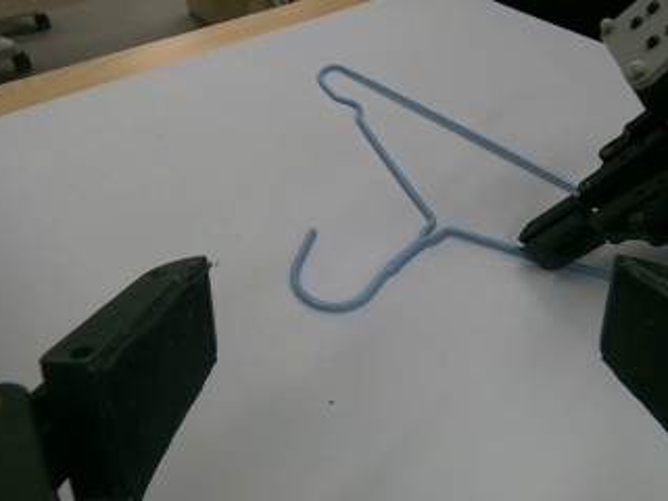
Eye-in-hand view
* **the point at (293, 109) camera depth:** 0.372 m.
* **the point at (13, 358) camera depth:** 0.225 m.
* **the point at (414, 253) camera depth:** 0.270 m.
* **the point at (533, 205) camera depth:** 0.298 m.
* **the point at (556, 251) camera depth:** 0.248 m.
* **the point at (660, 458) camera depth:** 0.190 m.
